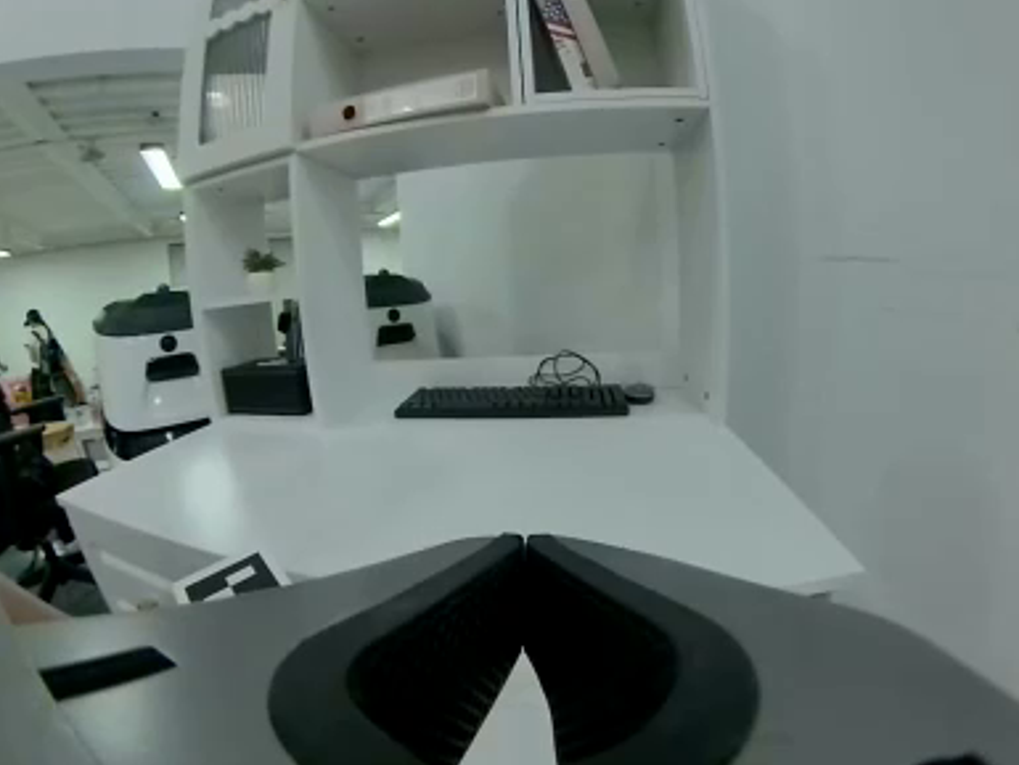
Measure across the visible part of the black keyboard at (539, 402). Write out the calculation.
True size ≈ 41.2 cm
Edge pixels: (403, 402), (625, 402)
Size in the image = 625 − 403 = 222 px
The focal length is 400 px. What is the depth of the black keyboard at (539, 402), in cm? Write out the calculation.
Distance = focal length × true size / size in the image = 400 × 41.2 / 222 = 74.2 cm
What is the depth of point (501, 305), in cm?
135.6
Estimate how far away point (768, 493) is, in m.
0.39
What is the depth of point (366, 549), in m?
0.34
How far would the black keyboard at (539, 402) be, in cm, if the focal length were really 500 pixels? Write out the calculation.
Distance = focal length × true size / size in the image = 500 × 41.2 / 222 = 92.8 cm
